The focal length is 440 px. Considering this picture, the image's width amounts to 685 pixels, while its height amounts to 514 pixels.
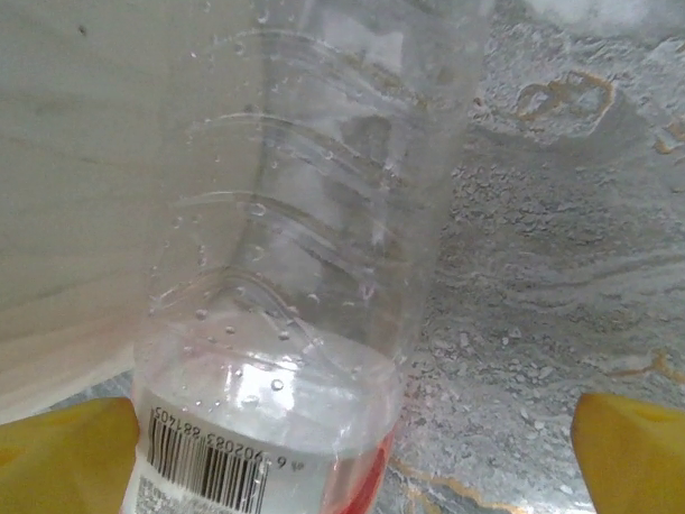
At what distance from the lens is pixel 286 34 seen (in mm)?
138

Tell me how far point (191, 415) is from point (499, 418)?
0.270ft

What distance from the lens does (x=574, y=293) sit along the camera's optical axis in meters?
0.110

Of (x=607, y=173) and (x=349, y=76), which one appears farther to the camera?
(x=349, y=76)

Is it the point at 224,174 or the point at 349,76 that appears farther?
the point at 224,174

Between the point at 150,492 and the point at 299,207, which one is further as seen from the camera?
the point at 299,207

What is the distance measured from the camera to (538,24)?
0.108 meters

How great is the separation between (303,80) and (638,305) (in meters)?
0.112

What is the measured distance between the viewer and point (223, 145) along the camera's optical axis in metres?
0.151

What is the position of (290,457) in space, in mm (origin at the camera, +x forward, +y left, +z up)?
(84, 10, -38)

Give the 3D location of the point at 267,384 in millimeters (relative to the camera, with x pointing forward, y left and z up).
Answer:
(91, 15, -26)

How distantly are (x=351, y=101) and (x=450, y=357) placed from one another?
8.0cm

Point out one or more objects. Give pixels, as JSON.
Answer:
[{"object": "clear plastic bottle", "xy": [307, 244]}]

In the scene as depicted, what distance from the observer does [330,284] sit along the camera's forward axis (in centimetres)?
13.7

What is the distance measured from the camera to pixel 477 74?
0.379 feet

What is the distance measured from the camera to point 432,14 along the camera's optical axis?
4.68 inches

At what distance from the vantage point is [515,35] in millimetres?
111
